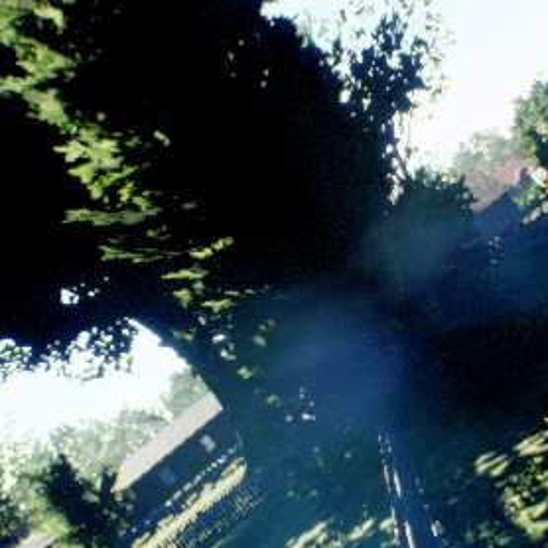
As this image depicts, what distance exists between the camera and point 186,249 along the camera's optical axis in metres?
14.1

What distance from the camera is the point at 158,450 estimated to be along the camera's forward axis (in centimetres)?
6394

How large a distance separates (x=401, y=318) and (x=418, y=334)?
6.36ft

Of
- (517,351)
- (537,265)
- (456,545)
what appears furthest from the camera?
(537,265)

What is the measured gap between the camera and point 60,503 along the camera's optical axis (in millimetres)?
29525

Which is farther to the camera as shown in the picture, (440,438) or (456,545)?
(440,438)

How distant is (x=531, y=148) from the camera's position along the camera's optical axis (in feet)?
194

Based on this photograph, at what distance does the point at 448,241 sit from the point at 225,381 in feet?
90.0

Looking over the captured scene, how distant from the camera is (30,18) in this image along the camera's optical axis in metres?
15.5

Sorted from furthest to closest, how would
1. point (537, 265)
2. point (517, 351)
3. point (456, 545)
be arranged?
point (537, 265)
point (517, 351)
point (456, 545)

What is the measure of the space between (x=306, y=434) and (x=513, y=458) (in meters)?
5.47

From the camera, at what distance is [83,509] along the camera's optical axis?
29.0 m

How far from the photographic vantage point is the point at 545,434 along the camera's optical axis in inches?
353

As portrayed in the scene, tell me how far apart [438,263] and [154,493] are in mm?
55587

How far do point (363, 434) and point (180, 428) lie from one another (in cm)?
5431

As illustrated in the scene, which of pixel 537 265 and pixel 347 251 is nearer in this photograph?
pixel 347 251

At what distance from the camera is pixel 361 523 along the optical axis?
12.3 metres

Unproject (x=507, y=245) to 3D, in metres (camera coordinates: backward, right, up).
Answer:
(-39.31, 15.29, 1.82)

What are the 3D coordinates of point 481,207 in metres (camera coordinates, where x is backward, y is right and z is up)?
(-65.07, 22.38, 6.98)

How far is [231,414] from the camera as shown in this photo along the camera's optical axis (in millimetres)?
38745

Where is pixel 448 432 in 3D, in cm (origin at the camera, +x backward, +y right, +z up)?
(-1333, 387, -352)

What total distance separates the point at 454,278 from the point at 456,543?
6718 mm
